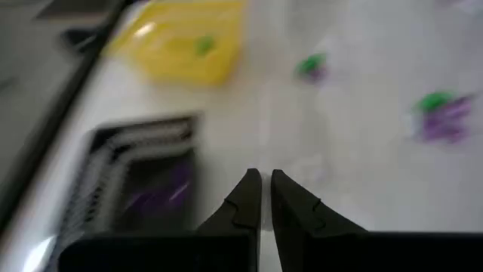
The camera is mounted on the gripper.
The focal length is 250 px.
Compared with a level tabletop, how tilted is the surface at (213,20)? ~77°
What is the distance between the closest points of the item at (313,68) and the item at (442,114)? ~10.0 cm
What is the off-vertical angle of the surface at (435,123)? ~82°
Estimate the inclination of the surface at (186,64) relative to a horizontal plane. ~83°
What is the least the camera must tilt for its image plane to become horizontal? ~35°
